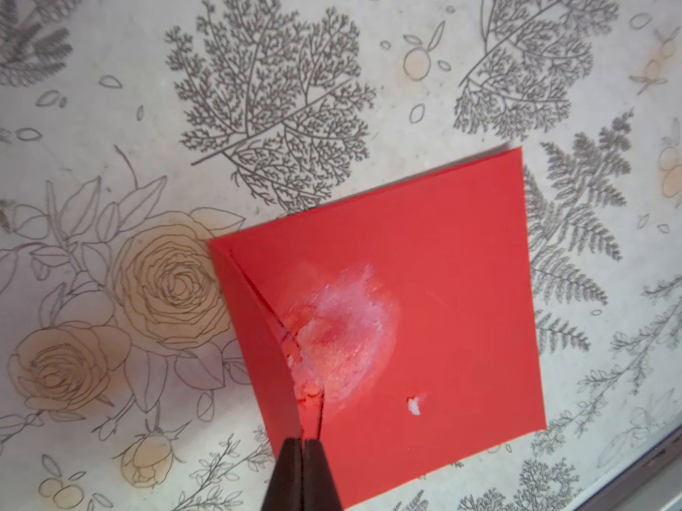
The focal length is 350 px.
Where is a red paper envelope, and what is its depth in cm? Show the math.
Pixel: (377, 291)
Edges: (252, 382), (531, 297)
Size in pixels = √((531 − 252)² + (382 − 297)²) = 292 px
True size ≈ 10.9 cm
Distance = focal length × true size ÷ size in pixels = 350 × 10.9 ÷ 292 = 13.1 cm
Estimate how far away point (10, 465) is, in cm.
10.6
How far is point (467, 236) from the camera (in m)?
0.125
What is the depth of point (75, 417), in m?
0.107
